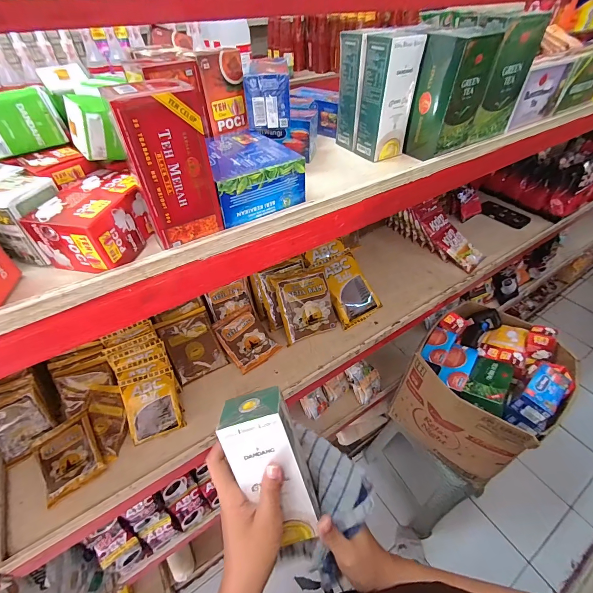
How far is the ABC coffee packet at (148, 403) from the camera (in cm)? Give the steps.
Endpoints: (145, 378), (161, 435)
Real size ≈ 11.1 cm
Size in the image = √((161 − 145)² + (435 − 378)²) = 59 px
Focal length ≈ 310 px
Distance = focal length × real size ÷ size in the image = 310 × 11.1 ÷ 59 = 58.3 cm
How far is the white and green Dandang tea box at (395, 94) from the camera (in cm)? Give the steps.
Endpoints: (397, 29), (383, 160)
Real size ≈ 19.2 cm
Size in the image = √((397 − 383)² + (160 − 29)²) = 132 px
Distance = focal length × real size ÷ size in the image = 310 × 19.2 ÷ 132 = 45.1 cm
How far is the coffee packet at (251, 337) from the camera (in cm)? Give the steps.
Endpoints: (226, 318), (263, 363)
Real size ≈ 13.2 cm
Size in the image = √((263 − 226)² + (363 − 318)²) = 58 px
Distance = focal length × real size ÷ size in the image = 310 × 13.2 ÷ 58 = 70.6 cm
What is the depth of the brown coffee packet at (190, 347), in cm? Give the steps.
Endpoints: (174, 309), (203, 376)
Real size ≈ 15.9 cm
Size in the image = √((203 − 174)² + (376 − 309)²) = 73 px
Distance = focal length × real size ÷ size in the image = 310 × 15.9 ÷ 73 = 67.5 cm
